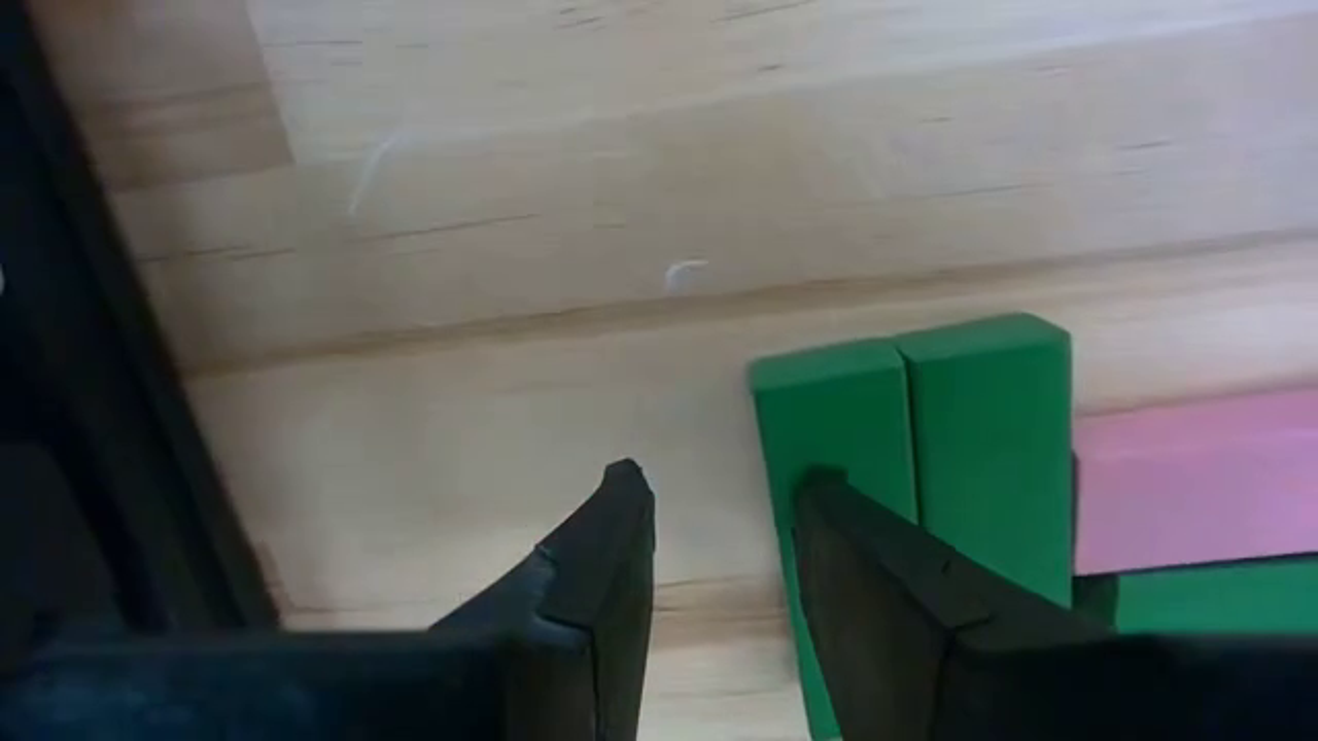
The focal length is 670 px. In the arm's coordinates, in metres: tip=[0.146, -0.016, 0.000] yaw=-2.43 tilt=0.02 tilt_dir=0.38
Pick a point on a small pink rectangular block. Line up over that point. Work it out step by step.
Small pink rectangular block: pixel (1197, 474)
Where the gripper would land: (721, 453)
Error right in the picture ≈ 0.075 m
Error up in the picture ≈ 0.004 m
Picture right, in the arm's axes = (cos(yaw), sin(yaw)) = (cos(-2.43), sin(-2.43)) = (-0.757, -0.653)
Picture up, in the arm's axes = (-sin(yaw), cos(yaw)) = (0.653, -0.757)
Move = error right × picture right + error up × picture up = 0.075 × (-0.757, -0.653) + 0.004 × (0.653, -0.757) = (-0.054, -0.052) m
Goal = tip + move = (0.146, -0.016) + (-0.054, -0.052) = (0.092, -0.068) m
Distance to move = √((-0.054)² + (-0.052)²) = 0.075 m
Lined up already (within 0.02 m)? 0.075 ≥ 0.02, so no
